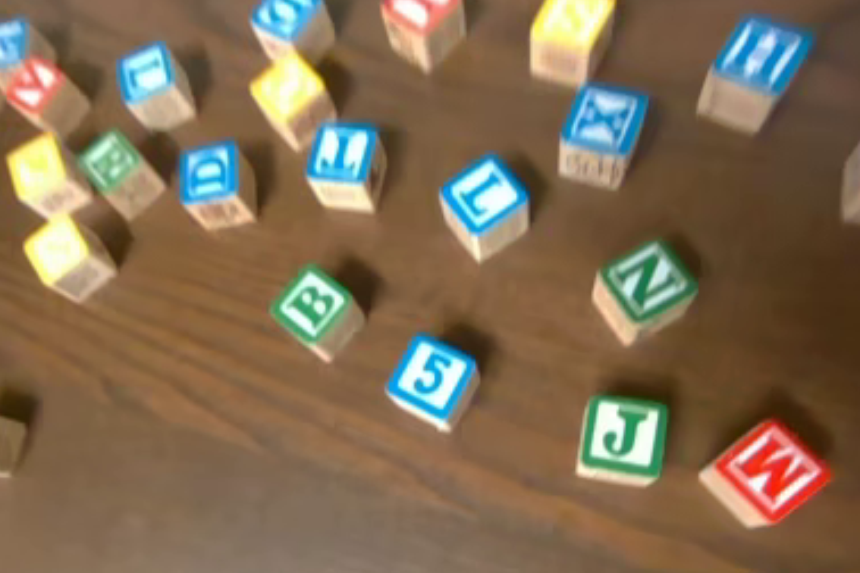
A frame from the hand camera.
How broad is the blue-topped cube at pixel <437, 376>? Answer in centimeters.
3.3 cm
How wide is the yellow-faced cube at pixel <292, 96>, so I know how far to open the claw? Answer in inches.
1.5 in
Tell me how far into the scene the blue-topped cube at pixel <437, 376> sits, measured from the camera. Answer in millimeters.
320 mm
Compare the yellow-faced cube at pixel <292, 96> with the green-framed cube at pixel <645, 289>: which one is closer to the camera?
The green-framed cube
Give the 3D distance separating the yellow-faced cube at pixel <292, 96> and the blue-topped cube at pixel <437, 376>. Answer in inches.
6.5 in
